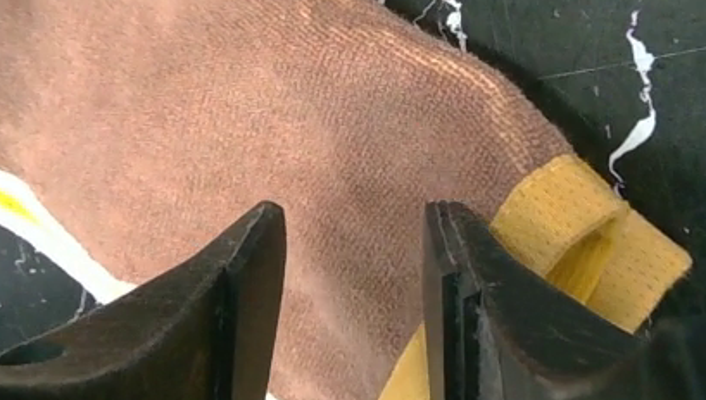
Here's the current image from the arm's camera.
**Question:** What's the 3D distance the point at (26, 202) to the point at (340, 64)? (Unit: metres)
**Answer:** Just about 0.130 m.

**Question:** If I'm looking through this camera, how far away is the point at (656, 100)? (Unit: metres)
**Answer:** The camera is 0.155 m from the point at (656, 100).

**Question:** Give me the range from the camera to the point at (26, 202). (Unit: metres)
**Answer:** Close to 0.250 m.

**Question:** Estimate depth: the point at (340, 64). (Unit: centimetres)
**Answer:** 17.9 cm from the camera.

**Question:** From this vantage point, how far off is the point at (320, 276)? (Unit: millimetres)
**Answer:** Depth: 199 mm.

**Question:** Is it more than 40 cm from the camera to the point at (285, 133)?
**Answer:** Nope.

